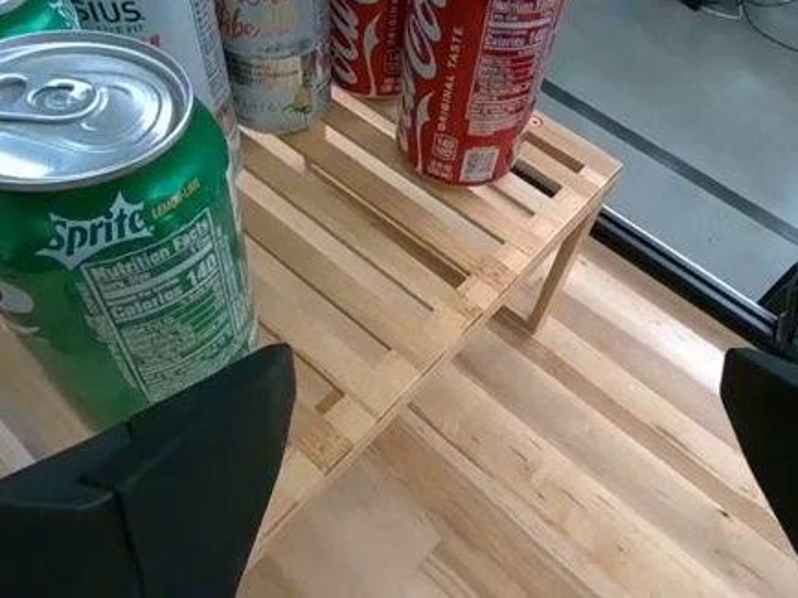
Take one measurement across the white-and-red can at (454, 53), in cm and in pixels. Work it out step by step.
Real size ≈ 6.0 cm
Opposite edges: (405, 48), (544, 63)
Size in pixels = √((544 − 405)² + (63 − 48)²) = 140 px
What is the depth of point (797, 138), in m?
2.184
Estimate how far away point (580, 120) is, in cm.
205.3
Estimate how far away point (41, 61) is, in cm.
13.6
